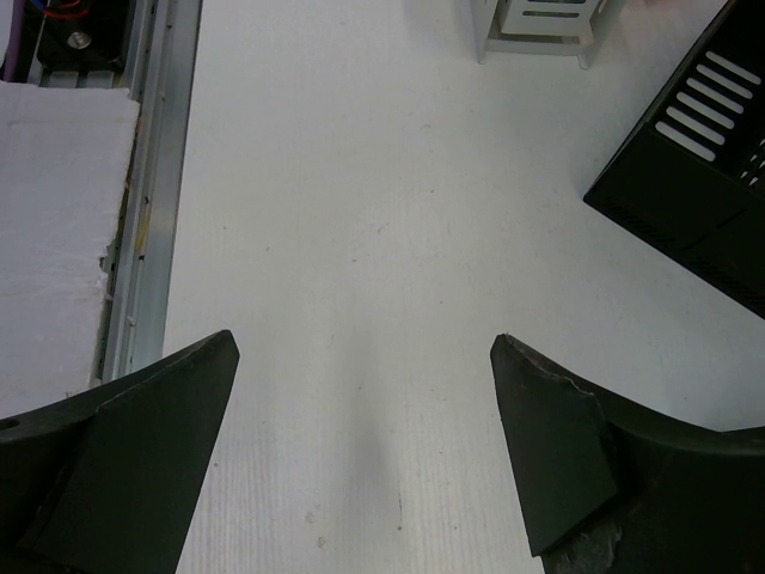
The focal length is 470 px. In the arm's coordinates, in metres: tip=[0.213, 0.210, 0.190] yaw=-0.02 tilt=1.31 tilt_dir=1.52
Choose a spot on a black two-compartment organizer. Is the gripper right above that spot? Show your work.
Black two-compartment organizer: at (681, 185)
Where the gripper would land: (347, 426)
Offset right in the image ≈ 0.223 m
Offset up in the image ≈ 0.154 m
Image right, in the arm's axes = (cos(yaw), sin(yaw)) = (cos(-0.02), sin(-0.02)) = (1.000, -0.020)
Image up, in the arm's axes = (-sin(yaw), cos(yaw)) = (0.020, 1.000)
Move = offset right × image right + offset up × image up = 0.223 × (1.000, -0.020) + 0.154 × (0.020, 1.000) = (0.226, 0.150) m
Goal = tip + move = (0.213, 0.210) + (0.226, 0.150) = (0.439, 0.360) m
Distance to move = √(0.226² + 0.150²) = 0.271 m
Lined up (within 0.02 m)? 0.271 ≥ 0.02, so no
